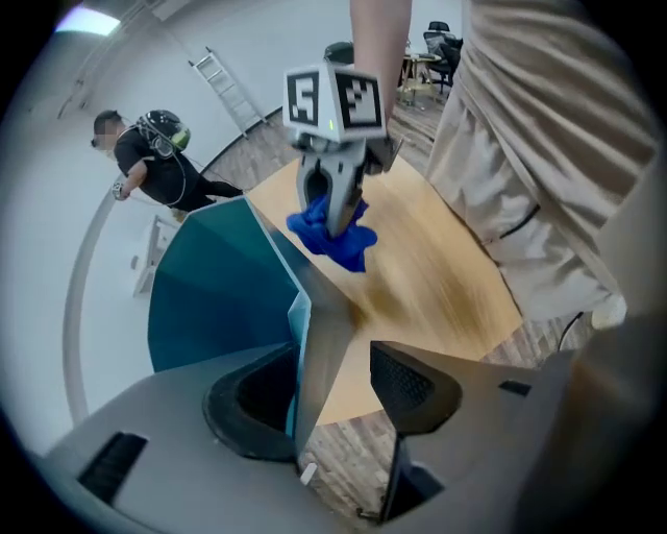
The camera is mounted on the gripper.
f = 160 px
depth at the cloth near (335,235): 19.8 cm
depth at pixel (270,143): 209.8 cm
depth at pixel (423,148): 129.9 cm
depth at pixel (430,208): 36.6 cm
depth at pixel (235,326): 16.9 cm
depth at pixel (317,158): 16.7 cm
